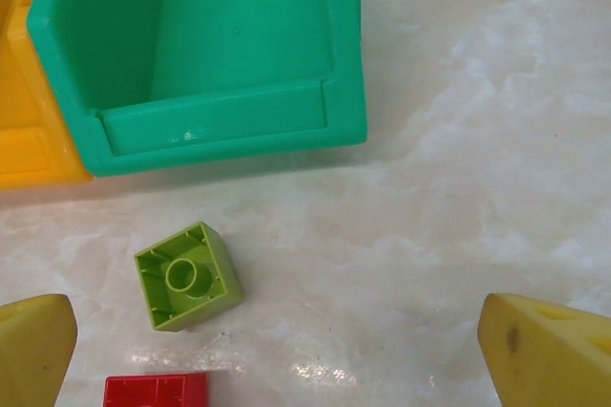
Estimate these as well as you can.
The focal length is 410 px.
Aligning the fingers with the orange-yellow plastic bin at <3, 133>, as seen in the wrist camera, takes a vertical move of 0.4cm up.
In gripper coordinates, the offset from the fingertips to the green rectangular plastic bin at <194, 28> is 4.7cm left, 3.7cm up and 18.2cm forward.
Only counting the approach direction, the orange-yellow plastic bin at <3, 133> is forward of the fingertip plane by 9.9cm.
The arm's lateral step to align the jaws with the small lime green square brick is 3.7cm left.
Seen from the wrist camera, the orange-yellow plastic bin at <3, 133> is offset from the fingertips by 12.0cm left.
